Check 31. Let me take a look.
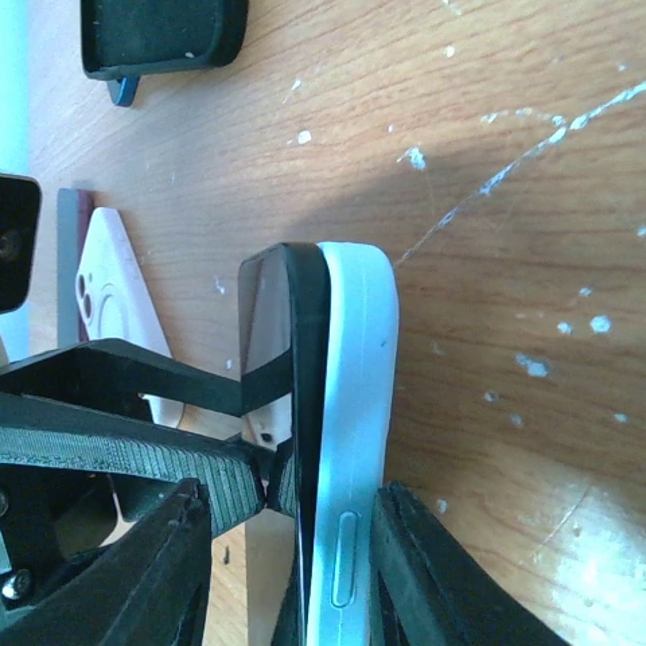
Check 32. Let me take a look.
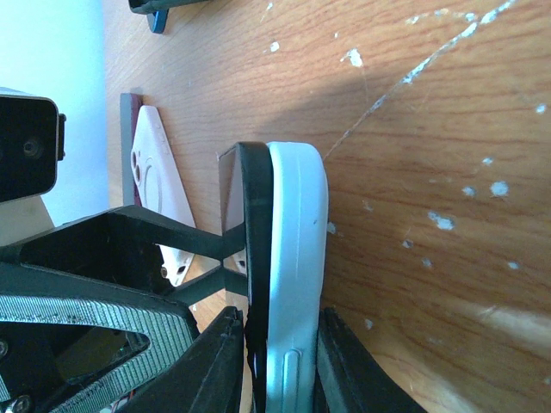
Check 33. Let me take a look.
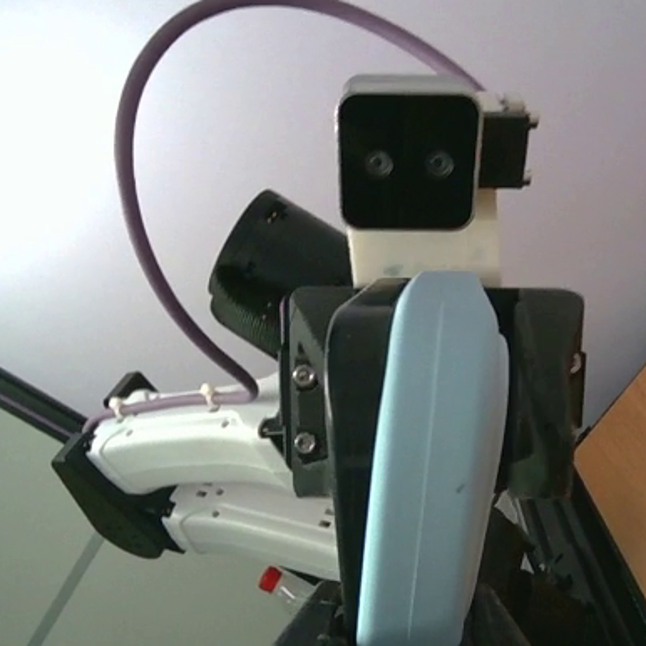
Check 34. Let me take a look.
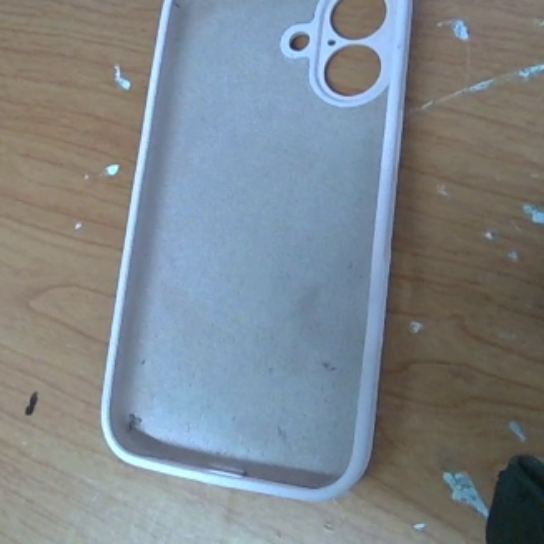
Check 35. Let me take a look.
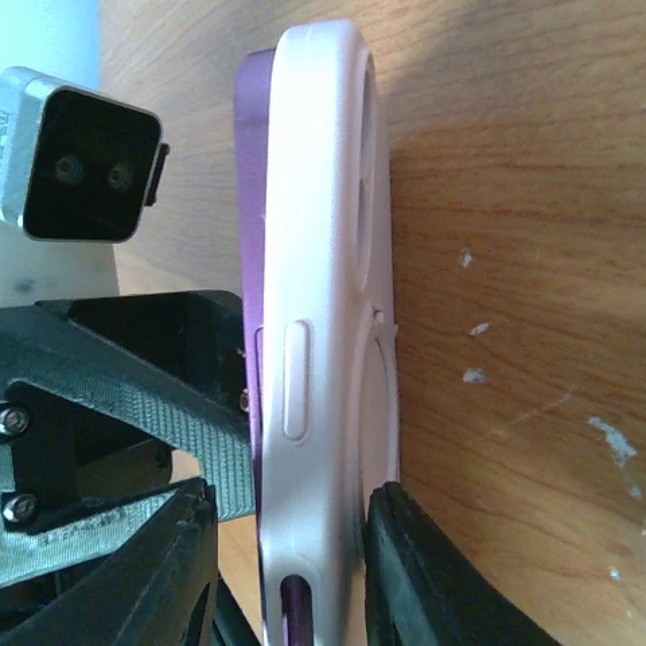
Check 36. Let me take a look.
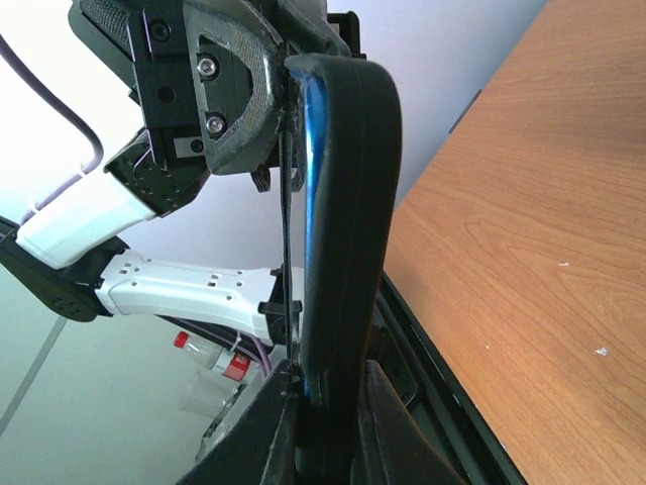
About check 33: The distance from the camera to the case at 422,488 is seven centimetres.
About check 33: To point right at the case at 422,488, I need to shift zero centimetres right and three centimetres up.
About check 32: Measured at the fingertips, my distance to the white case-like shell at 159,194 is nineteen centimetres.
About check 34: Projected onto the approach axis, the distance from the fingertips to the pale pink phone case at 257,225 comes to ten centimetres.
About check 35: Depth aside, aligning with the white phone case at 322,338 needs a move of zero centimetres right and four centimetres up.
